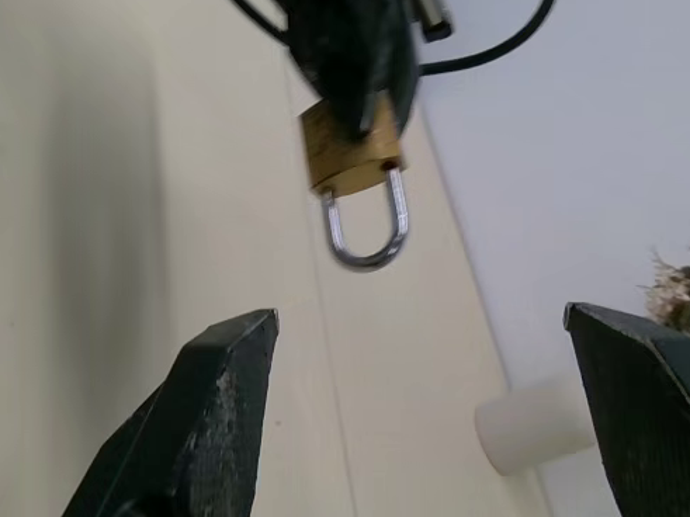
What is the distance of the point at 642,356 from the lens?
72mm

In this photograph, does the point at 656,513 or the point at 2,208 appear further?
the point at 2,208

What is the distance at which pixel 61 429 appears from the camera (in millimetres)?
189

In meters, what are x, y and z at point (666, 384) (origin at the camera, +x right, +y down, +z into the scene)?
(0.040, 0.016, 0.067)

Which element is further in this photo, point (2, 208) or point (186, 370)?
point (2, 208)

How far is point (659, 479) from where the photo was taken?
0.069 meters

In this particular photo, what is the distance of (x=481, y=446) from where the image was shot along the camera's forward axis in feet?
1.658

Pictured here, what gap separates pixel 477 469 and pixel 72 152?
0.404 m

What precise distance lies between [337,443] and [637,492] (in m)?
0.252

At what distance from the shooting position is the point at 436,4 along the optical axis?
7.30 inches

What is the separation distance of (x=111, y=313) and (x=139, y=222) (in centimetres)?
5.3

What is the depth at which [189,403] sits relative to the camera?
68mm

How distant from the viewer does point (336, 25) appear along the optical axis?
137 mm

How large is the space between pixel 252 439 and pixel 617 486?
0.056m

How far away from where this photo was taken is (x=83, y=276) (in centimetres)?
22.7

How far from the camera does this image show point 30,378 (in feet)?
0.618

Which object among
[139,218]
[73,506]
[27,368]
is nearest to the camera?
[73,506]

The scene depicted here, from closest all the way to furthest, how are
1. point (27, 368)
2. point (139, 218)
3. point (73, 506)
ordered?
point (73, 506), point (27, 368), point (139, 218)

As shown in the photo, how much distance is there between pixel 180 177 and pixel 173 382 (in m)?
0.250

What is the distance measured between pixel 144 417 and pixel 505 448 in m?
0.473

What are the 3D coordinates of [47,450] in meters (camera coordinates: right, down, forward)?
(-0.098, 0.063, 0.182)

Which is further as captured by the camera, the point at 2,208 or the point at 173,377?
the point at 2,208

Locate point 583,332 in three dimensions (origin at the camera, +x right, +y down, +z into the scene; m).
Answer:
(0.042, 0.013, 0.095)
